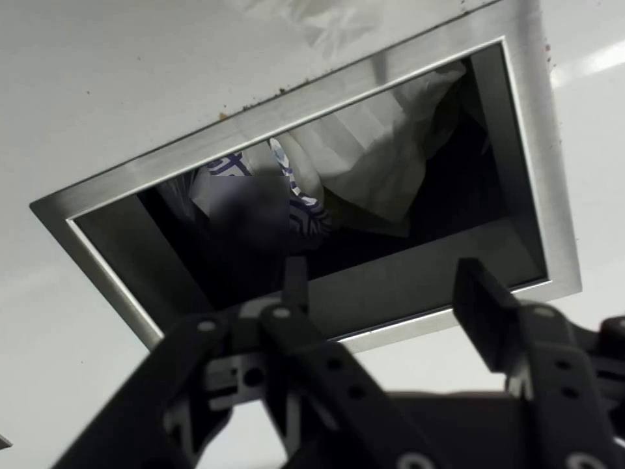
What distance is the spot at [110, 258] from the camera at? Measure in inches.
approximately 12.3 in

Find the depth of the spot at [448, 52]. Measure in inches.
approximately 9.0 in

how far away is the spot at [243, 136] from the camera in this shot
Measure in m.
approximately 0.253 m

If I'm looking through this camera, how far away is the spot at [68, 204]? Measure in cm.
approximately 27.9 cm

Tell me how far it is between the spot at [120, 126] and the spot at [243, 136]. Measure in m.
approximately 0.067 m

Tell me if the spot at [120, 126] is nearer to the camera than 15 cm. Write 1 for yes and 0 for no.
0

